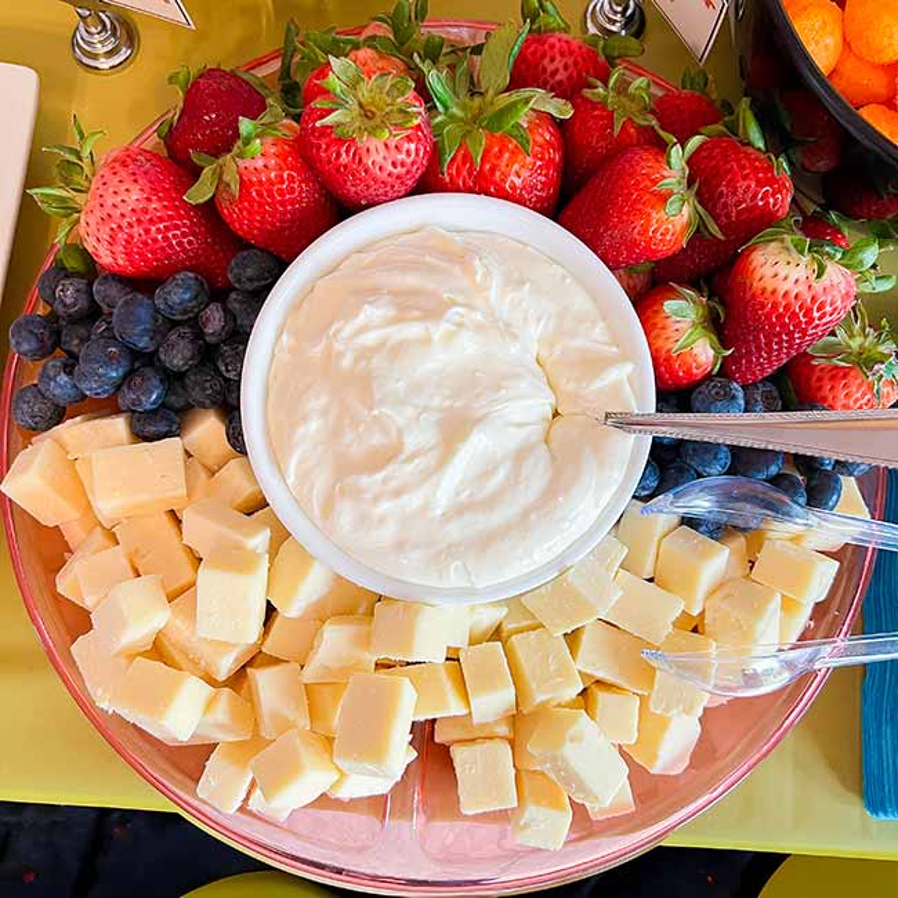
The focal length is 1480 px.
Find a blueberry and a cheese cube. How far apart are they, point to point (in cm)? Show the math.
Blueberry: pixel (138, 322), depth ≈ 47.0 cm
Cheese cube: pixel (160, 699), depth ≈ 45.8 cm
Difference across the image ≈ 11.8 cm
Depth difference = 47.0 − 45.8 = 1.2 cm
Distance = √(difference across the image² + depth difference²) = √(11.8² + 1.2²) = 11.9 cm
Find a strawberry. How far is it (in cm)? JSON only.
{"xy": [134, 213], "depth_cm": 47.1}
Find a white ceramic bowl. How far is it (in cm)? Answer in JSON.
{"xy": [369, 235], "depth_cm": 47.3}
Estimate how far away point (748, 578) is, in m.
0.489
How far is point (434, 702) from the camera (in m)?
0.469
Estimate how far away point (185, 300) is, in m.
0.474
